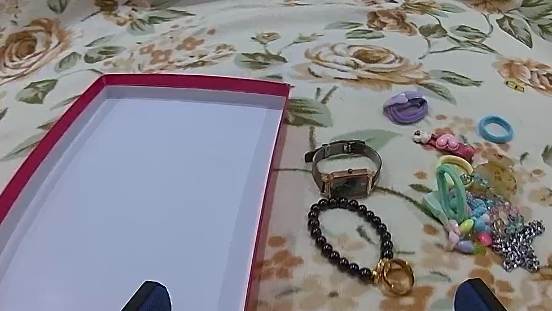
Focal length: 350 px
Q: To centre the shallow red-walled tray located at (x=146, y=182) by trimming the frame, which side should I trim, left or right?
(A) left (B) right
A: (B)
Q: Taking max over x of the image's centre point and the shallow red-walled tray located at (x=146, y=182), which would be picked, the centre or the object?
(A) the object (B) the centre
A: (B)
